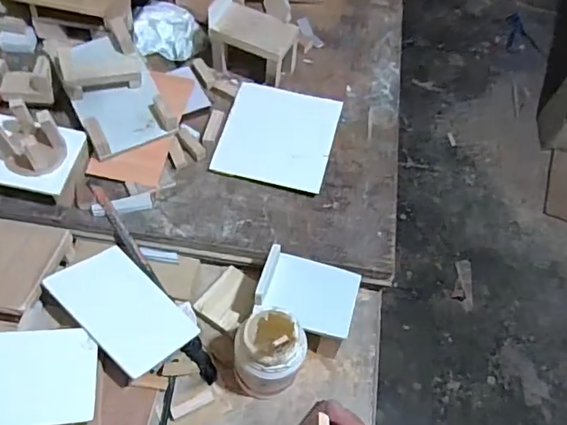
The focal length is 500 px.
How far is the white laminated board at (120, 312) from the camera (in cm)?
59.3
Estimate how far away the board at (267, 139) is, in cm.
71.9
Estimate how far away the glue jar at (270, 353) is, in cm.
55.9
